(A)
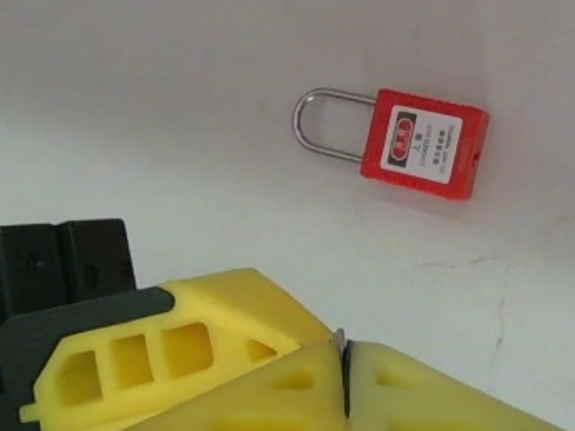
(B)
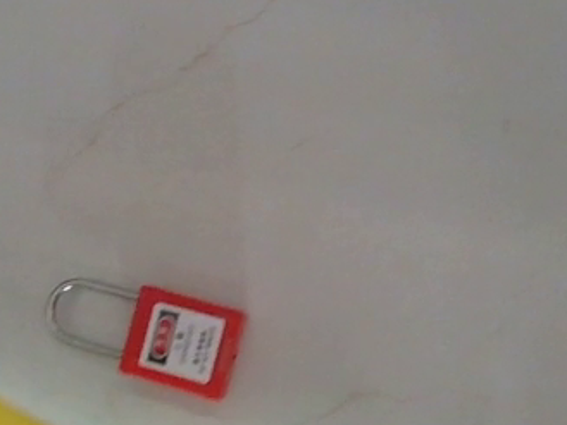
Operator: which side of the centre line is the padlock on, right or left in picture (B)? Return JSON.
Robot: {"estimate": "left"}
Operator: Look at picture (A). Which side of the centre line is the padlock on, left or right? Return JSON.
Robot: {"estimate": "right"}
